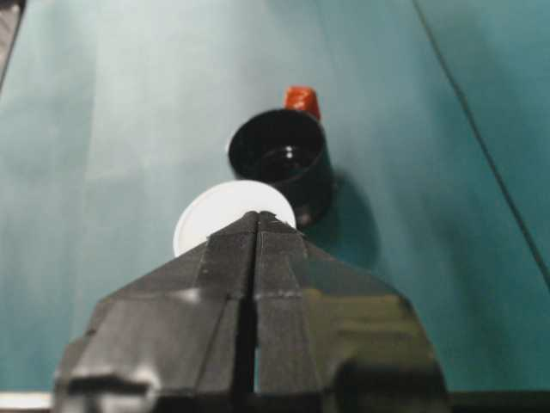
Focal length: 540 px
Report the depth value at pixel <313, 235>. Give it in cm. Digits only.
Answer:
41.0
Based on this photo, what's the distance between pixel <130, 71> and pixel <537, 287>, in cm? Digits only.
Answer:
45.4
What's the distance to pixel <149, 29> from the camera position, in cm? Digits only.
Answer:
61.7
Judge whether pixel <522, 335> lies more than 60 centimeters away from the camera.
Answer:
no
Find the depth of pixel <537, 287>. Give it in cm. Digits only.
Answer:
35.2
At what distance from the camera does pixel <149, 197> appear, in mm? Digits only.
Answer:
466
